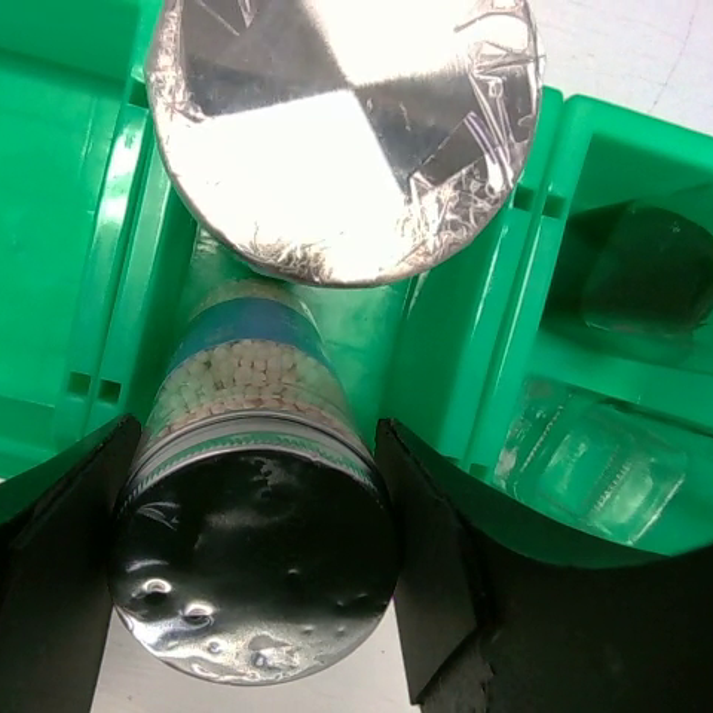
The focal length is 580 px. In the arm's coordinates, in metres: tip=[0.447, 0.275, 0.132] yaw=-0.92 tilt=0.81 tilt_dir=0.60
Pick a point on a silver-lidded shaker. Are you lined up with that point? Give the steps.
Silver-lidded shaker: at (247, 588)
Where the gripper would land, going straight down: (259, 430)
Error right in the picture ~ -0.002 m
Error up in the picture ~ -0.017 m
Picture right, in the arm's axes = (cos(yaw), sin(yaw)) = (cos(-0.92), sin(-0.92)) = (0.606, -0.796)
Picture up, in the arm's axes = (-sin(yaw), cos(yaw)) = (0.796, 0.606)
Move = error right * picture right + error up * picture up = -0.002 * (0.606, -0.796) + (-0.017) * (0.796, 0.606) = (-0.015, -0.009) m
Target = tip + move = (0.447, 0.275) + (-0.015, -0.009) = (0.432, 0.266) m
Distance to move = sqrt((-0.015)**2 + (-0.009)**2) = 0.017 m
Lined up (within 0.02 m)? 0.017 < 0.02, so yes
